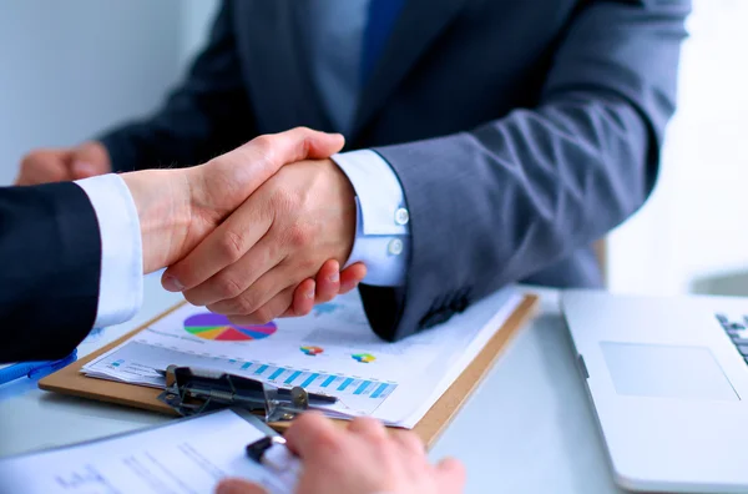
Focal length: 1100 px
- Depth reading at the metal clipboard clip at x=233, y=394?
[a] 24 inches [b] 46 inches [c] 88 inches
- a
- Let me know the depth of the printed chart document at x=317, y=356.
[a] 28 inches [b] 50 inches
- a
